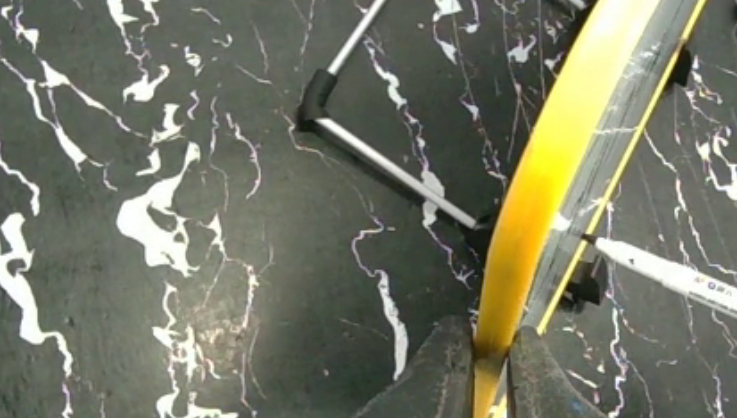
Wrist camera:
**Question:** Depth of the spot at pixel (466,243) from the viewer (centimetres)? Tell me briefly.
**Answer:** It's about 38 cm away.

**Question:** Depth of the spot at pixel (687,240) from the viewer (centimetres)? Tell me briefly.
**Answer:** It's about 41 cm away.

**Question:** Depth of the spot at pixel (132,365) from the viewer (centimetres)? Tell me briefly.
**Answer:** It's about 32 cm away.

